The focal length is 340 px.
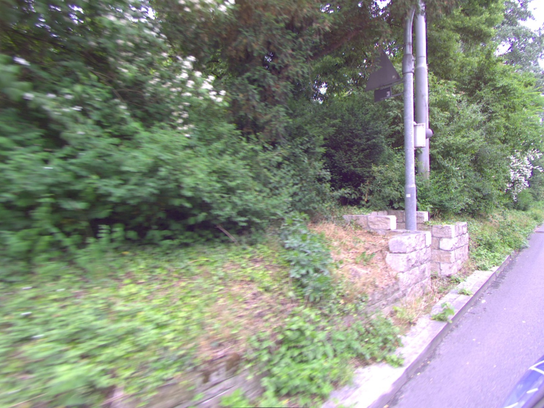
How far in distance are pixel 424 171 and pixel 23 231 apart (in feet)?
25.1

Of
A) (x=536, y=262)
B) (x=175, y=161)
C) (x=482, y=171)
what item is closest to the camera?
(x=175, y=161)

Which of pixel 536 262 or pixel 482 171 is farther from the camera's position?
pixel 482 171

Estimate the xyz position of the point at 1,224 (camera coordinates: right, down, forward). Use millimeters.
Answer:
(-1870, 138, 2329)

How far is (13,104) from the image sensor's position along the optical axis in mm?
2653

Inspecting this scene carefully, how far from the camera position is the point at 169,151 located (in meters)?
3.23

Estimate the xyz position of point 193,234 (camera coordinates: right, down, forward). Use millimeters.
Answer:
(-791, 294, 3397)

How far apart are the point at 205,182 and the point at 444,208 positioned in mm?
6962

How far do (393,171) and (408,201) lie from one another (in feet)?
4.85

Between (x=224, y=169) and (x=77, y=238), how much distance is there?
146 centimetres

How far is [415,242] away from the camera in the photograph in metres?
4.86

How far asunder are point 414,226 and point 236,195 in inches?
153

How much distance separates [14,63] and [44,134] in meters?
0.80

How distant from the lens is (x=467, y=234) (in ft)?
24.0

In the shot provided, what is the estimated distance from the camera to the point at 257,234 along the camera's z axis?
150 inches

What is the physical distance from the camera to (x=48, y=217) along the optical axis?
8.13 ft

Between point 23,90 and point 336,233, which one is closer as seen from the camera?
point 23,90

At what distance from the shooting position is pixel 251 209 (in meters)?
3.75

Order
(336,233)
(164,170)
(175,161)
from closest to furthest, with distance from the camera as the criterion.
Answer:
(164,170) < (175,161) < (336,233)

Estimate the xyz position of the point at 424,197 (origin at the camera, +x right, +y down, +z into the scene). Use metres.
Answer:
(3.41, -0.15, 7.54)

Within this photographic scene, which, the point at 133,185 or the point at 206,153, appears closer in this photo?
the point at 133,185

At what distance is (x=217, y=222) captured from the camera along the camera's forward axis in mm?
3768

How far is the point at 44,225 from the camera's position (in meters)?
2.31
